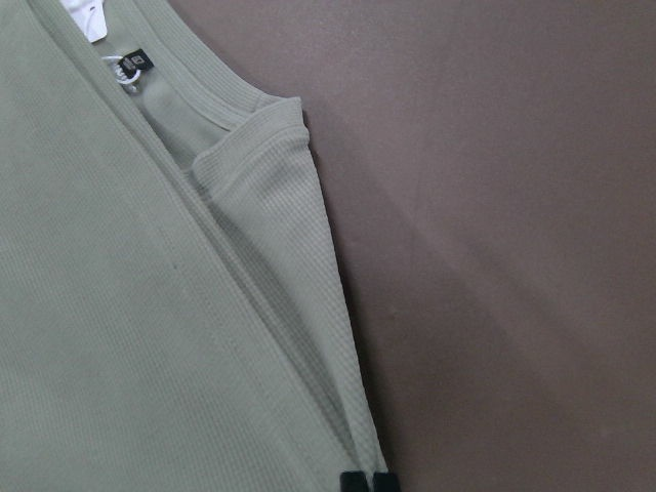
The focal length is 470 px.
In terms of depth, which comes first from the camera: the point at (355, 226) or the small black label? -> The point at (355, 226)
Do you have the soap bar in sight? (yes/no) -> No
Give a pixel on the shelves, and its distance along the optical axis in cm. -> Shelves not visible
